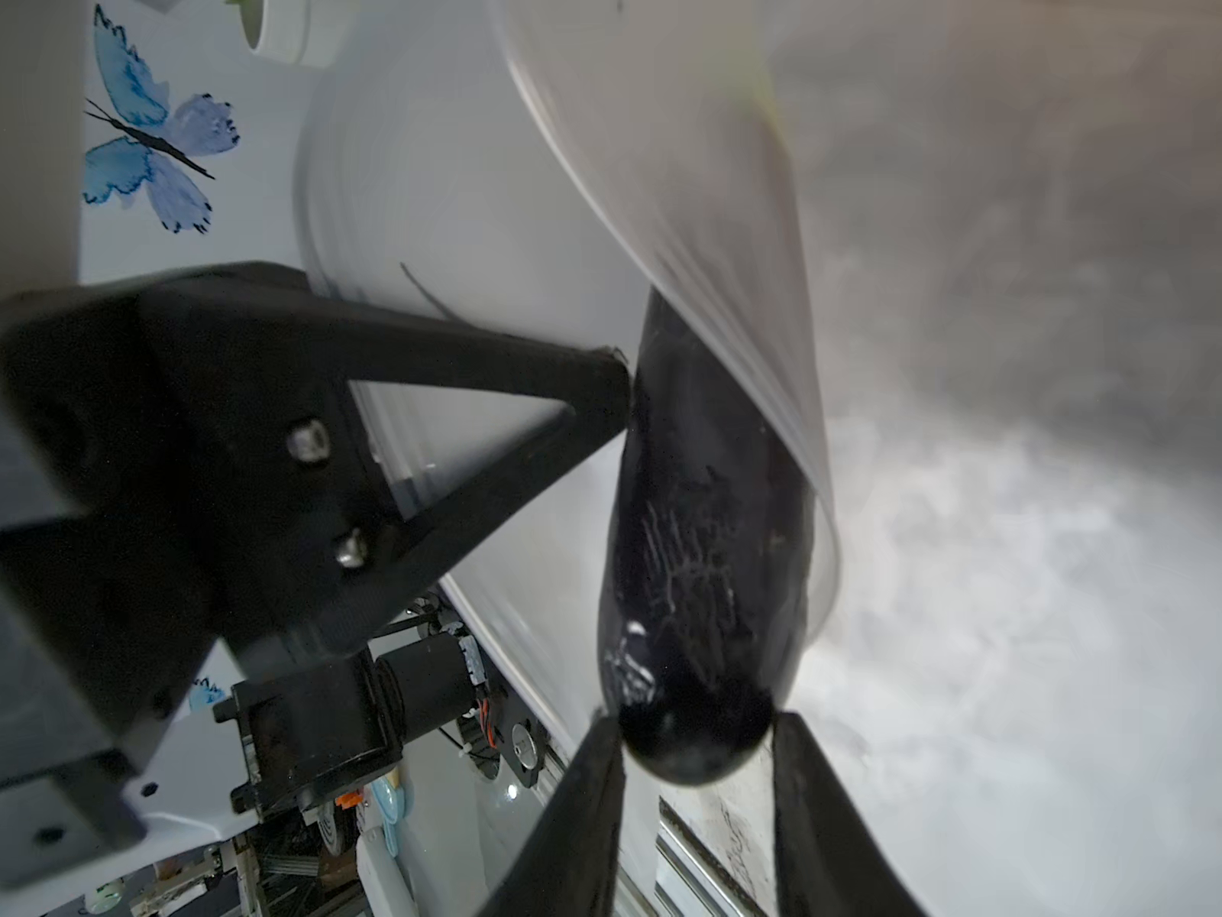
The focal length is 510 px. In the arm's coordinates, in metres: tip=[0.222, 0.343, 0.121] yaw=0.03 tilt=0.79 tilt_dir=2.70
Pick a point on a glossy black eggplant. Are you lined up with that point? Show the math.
Glossy black eggplant: pixel (686, 666)
Going straight down, the gripper lands at: (904, 578)
Gap right in the picture ≈ 0.006 m (measured in the arm's xy plane; from this camera angle, the point appears left of the landing spot)
Gap up in the picture ≈ 0.020 m (measured in the arm's xy plane; from this camera angle, the point appears below the landing spot)
Picture right, in the arm's axes = (cos(yaw), sin(yaw)) = (cos(0.03), sin(0.03)) = (1.000, 0.030)
Picture up, in the arm's axes = (-sin(yaw), cos(yaw)) = (-0.030, 1.000)
Move = gap right · picture right + gap up · picture up = 0.006 · (1.000, 0.030) + 0.020 · (-0.030, 1.000) = (0.005, 0.020) m
Goal = tip + move = (0.222, 0.343) + (0.005, 0.020) = (0.227, 0.363) m
Length of the move = √(0.005² + 0.020²) = 0.021 m
Lined up (within 0.02 m)? 0.021 ≥ 0.02, so no
